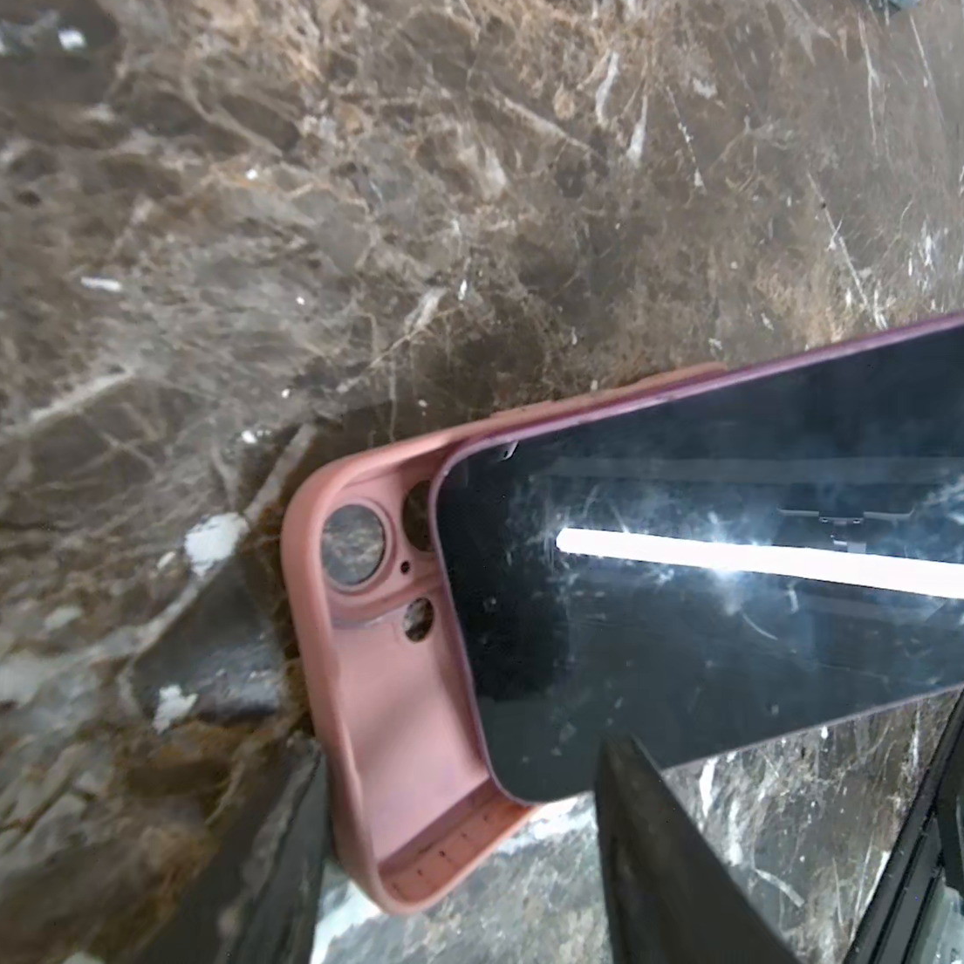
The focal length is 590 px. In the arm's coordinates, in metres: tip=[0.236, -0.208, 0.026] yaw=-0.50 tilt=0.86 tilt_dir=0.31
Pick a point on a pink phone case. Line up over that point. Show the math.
Pink phone case: pixel (420, 805)
Going straight down, the gripper lands at: (398, 747)
Error right in the picture ≈ 0.006 m
Error up in the picture ≈ -0.011 m
Picture right, in the arm's axes = (cos(yaw), sin(yaw)) = (cos(-0.50), sin(-0.50)) = (0.878, -0.479)
Picture up, in the arm's axes = (-sin(yaw), cos(yaw)) = (0.479, 0.878)
Move = error right · picture right + error up · picture up = 0.006 · (0.878, -0.479) + (-0.011) · (0.479, 0.878) = (0.000, -0.013) m
New position = tip + move = (0.236, -0.208) + (0.000, -0.013) = (0.236, -0.221) m
Distance to move = √(0.000² + (-0.013)²) = 0.013 m
Already lined up (within 0.02 m)? 0.013 < 0.02, so yes
